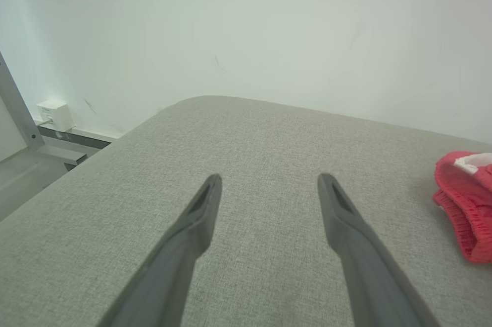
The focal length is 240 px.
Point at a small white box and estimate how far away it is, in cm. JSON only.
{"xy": [55, 114], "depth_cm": 80.9}
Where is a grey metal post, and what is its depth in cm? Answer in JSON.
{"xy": [9, 95], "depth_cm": 70.2}
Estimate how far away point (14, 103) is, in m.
0.72
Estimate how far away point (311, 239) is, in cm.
20.8
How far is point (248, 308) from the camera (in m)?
0.17
